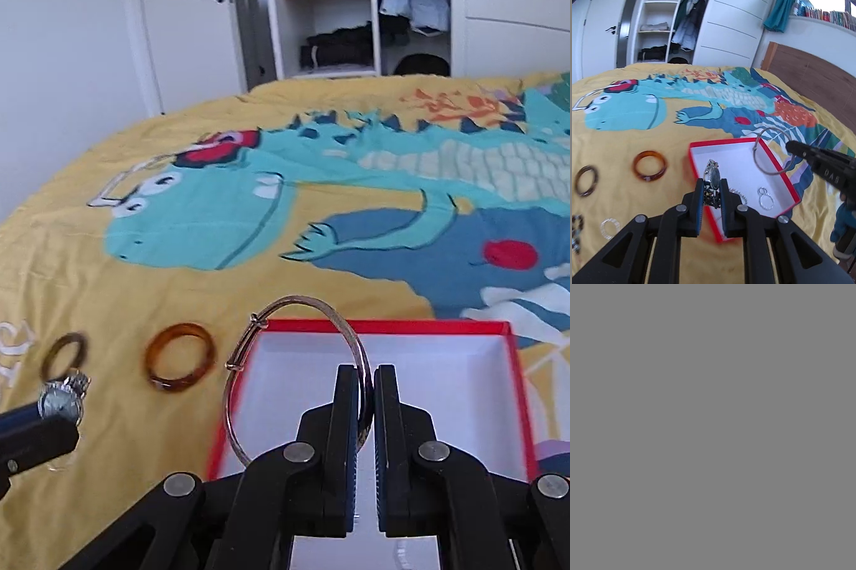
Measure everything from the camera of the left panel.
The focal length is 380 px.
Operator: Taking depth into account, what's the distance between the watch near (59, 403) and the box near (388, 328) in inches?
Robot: 9.0 in
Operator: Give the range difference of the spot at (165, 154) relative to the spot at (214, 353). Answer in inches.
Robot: 18.5 in
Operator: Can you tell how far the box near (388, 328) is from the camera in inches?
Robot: 11.1 in
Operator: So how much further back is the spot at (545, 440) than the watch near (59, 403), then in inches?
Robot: 2.2 in
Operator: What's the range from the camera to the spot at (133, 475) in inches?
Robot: 10.7 in
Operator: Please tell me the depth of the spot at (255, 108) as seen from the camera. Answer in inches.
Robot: 36.4 in
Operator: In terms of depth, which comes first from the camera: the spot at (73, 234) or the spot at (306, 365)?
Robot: the spot at (306, 365)
